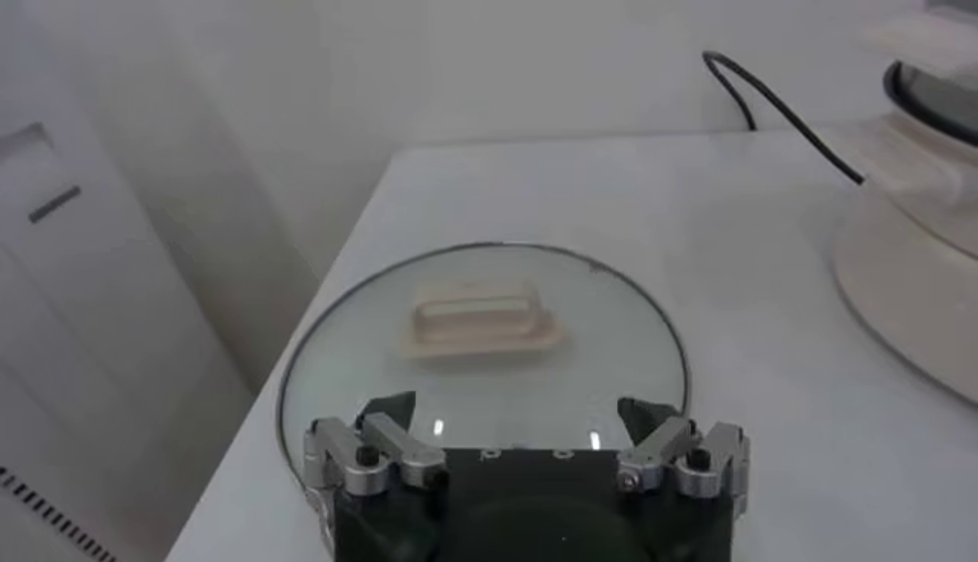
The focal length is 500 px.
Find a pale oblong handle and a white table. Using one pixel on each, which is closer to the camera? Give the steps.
Pale oblong handle: at (474, 322), depth ≈ 32.7 cm
White table: at (734, 274), depth ≈ 41.5 cm
Depths: 32.7 < 41.5
Answer: pale oblong handle
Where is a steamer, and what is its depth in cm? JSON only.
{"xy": [914, 260], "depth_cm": 30.3}
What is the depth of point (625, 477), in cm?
14.2
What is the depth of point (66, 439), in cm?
50.6
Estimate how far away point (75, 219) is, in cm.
51.4
